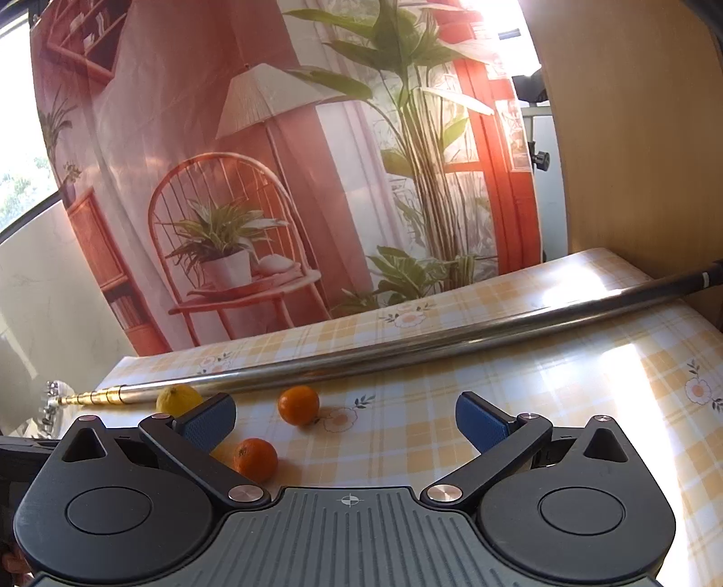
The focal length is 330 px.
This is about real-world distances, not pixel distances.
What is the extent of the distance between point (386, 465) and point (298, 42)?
0.705m

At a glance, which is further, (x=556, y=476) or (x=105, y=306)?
(x=105, y=306)

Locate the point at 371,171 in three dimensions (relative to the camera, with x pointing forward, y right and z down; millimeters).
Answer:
(625, 50, -284)

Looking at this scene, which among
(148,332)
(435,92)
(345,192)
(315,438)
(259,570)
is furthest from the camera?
(148,332)

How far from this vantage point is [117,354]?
3.814 ft

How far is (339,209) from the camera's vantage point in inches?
26.75

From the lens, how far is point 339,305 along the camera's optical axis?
80.2 cm

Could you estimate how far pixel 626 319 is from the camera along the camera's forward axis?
10.25 inches

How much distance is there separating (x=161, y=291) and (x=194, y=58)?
2.047 ft

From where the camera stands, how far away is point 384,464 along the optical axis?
9.44 inches

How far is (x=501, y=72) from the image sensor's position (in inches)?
18.31

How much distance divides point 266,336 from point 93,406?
349 millimetres

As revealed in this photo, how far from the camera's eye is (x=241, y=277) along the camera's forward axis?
2.613 feet

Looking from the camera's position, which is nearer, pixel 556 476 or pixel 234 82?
pixel 556 476

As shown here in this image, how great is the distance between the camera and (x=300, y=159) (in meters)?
0.629

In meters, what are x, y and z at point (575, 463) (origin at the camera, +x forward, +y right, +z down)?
(0.058, 0.052, 0.034)

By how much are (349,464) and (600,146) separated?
1.729 ft

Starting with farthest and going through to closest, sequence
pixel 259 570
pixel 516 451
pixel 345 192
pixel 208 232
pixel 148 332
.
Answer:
pixel 148 332, pixel 208 232, pixel 345 192, pixel 516 451, pixel 259 570

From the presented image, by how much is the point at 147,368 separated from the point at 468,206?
0.680 m

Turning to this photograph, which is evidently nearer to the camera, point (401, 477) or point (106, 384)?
point (401, 477)

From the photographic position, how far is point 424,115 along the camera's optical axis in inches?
21.34

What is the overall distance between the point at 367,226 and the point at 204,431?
63.6 centimetres

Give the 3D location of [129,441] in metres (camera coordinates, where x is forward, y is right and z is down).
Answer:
(0.073, -0.058, 0.034)
